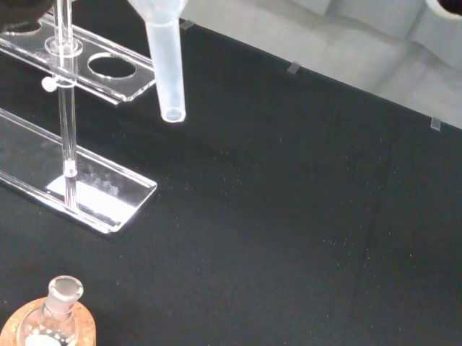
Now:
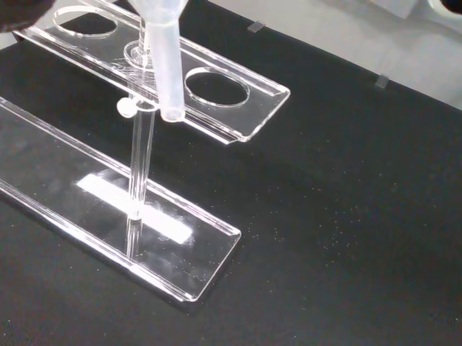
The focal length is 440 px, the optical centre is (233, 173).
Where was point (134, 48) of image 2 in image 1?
[52, 41]
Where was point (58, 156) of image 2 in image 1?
[9, 132]
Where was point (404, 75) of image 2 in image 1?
[328, 64]
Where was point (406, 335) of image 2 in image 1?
[281, 251]
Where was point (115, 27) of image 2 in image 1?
[39, 26]
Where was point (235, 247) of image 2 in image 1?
[152, 195]
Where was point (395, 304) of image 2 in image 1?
[275, 231]
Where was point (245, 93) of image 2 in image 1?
[134, 70]
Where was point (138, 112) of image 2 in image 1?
[59, 87]
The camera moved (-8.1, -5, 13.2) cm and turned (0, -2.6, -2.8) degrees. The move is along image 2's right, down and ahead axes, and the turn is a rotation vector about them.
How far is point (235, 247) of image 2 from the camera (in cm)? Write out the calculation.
Same point in image 1: (152, 195)
Lens distortion: small
With the camera's turn undone = (152, 195) rotated by (0, 2.6, 2.8) degrees = (172, 191)
Parallax in x = 172 - 235 = -63 px
Pixels from centre = 172 - 233 = -61 px
Depth = (focal length * move right - pixels from centre * move ahead) / parallax = (440 * (-8.1) - (-61) * 13.2) / (-63) = (-3564 - (-805.2)) / (-63) = -2758.8 / (-63) = 43.8 cm
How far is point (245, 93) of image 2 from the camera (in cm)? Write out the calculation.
Same point in image 1: (134, 70)
Lens distortion: small
With the camera's turn undone = (134, 70) rotated by (0, 2.6, 2.8) degrees = (160, 67)
Parallax in x = 160 - 245 = -85 px
Pixels from centre = 160 - 233 = -73 px
Depth = (focal length * move right - pixels from centre * move ahead) / parallax = (440 * (-8.1) - (-73) * 13.2) / (-85) = (-3564 - (-963.6)) / (-85) = -2600.4 / (-85) = 30.6 cm
